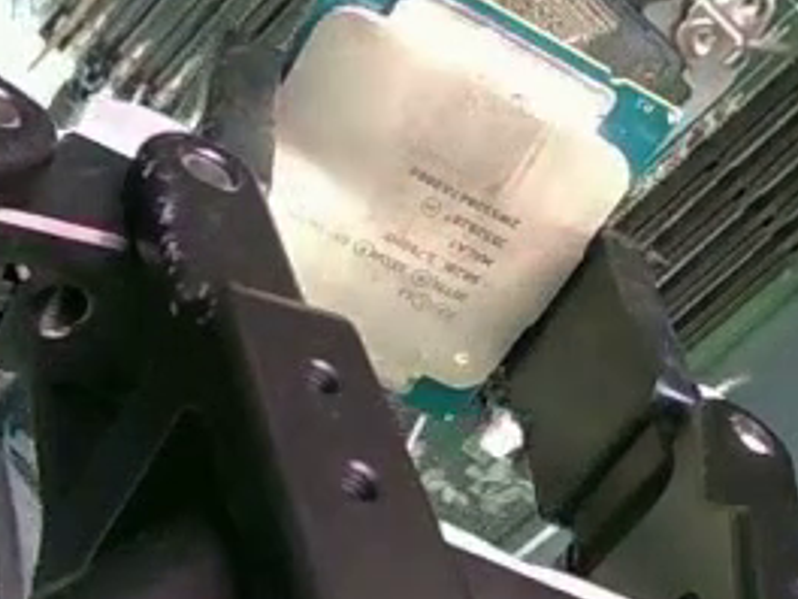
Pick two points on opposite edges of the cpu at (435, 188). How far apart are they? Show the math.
Actual span ≈ 4.2 cm
Opposite edges: (278, 95), (572, 269)
Apparent span = sqrt((572 - 278)^2 + (269 - 95)^2) = 342 px
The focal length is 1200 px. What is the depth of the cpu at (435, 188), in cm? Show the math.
Distance from the camera = focal length * actual span / apparent span = 1200 * 4.2 / 342 = 14.7 cm
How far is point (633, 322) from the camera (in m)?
0.133
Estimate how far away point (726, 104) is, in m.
0.266
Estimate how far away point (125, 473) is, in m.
0.094
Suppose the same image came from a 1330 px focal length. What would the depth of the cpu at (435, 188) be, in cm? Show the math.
Distance from the camera = focal length * actual span / apparent span = 1330 * 4.2 / 342 = 16.3 cm
